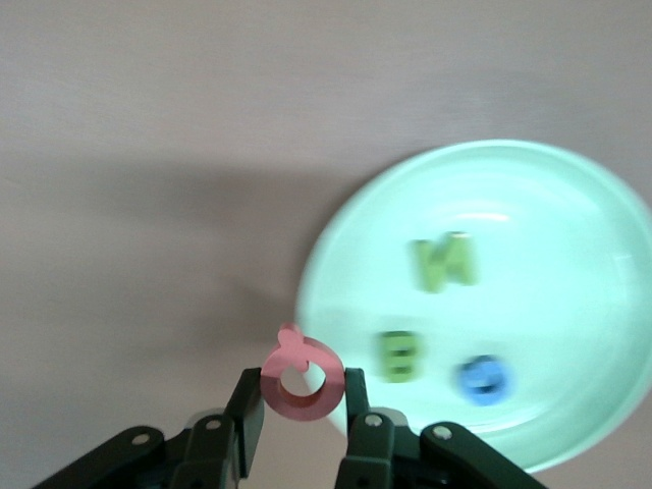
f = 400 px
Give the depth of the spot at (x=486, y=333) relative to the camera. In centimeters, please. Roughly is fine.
Approximately 24 centimeters

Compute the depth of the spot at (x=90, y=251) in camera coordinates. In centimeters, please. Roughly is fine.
Approximately 24 centimeters

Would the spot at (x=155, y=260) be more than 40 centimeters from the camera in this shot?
No

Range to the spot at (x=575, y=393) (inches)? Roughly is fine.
Approximately 9 inches

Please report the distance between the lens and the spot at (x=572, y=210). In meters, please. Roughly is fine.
Approximately 0.22 meters

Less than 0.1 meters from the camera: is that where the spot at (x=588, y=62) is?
No

